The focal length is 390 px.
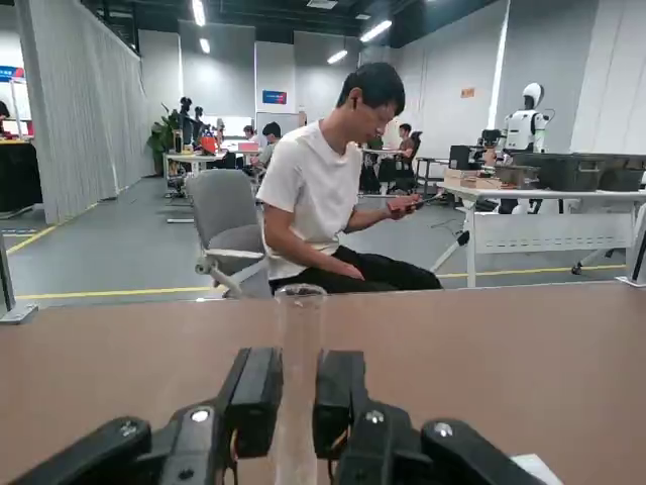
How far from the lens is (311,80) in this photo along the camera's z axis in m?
6.192

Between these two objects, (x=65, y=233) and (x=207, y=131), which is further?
(x=207, y=131)

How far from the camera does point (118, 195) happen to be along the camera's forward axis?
230.75 inches

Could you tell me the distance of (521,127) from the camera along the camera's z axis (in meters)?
3.547

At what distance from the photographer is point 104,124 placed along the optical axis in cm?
522.5

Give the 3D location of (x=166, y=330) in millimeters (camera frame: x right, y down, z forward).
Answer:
(-215, 113, 521)

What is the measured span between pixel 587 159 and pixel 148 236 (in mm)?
3676

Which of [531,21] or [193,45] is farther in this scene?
[193,45]

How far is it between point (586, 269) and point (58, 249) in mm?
4497

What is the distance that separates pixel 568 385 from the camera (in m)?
0.443

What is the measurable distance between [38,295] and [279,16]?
5224 mm

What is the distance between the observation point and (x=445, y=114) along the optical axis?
5998mm

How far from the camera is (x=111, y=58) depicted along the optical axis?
5.357 meters

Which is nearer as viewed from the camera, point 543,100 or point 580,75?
point 580,75

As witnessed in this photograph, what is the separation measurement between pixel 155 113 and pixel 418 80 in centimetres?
425.8

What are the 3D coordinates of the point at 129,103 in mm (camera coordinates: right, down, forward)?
(-3068, -2236, 6053)

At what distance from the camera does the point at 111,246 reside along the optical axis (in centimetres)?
348.8

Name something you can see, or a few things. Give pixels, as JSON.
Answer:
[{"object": "tube", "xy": [300, 395]}]
